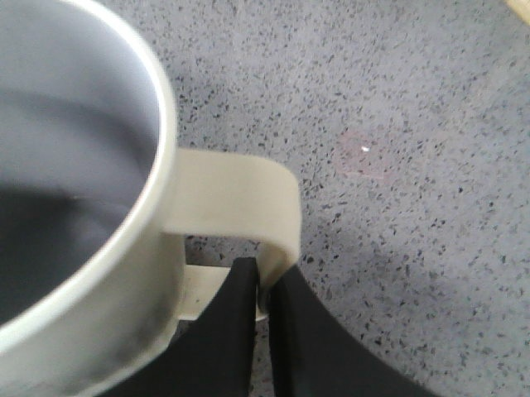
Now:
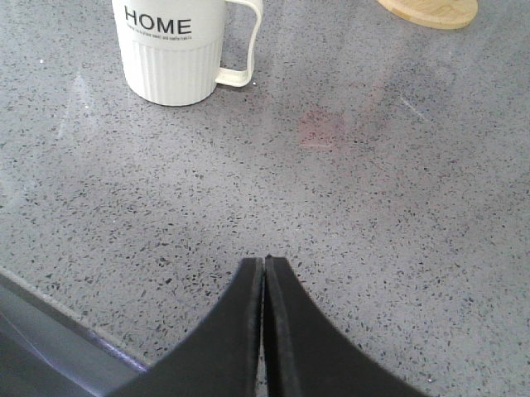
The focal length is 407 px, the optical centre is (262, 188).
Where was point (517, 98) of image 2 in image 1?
out of view
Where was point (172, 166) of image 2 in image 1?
out of view
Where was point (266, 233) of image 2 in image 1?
out of view
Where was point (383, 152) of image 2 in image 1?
out of view
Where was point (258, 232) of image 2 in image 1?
out of view
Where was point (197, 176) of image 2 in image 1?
out of view
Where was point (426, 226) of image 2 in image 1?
out of view
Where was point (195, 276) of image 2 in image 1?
out of view
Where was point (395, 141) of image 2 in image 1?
out of view
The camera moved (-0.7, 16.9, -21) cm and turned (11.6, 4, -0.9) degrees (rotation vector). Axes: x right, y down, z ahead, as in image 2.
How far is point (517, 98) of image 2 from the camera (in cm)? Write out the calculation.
In image 1: out of view, so can't triangulate
Depth ≈ 41.7 cm
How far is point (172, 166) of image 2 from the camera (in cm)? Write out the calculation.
In image 1: out of view, so can't triangulate
Depth ≈ 28.8 cm
